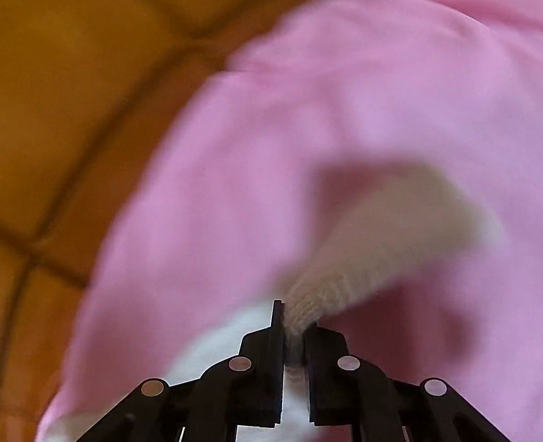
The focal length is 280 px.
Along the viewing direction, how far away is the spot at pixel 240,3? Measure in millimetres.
Close to 378 millimetres.

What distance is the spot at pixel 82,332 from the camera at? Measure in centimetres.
35.2 centimetres, roughly.

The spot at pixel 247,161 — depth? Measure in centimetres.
Around 31.5 centimetres.

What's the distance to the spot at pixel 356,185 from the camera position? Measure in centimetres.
Estimated at 22.7 centimetres.

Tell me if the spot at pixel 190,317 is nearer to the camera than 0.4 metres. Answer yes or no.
Yes.

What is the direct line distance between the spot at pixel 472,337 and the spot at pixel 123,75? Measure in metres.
0.472 metres or so.

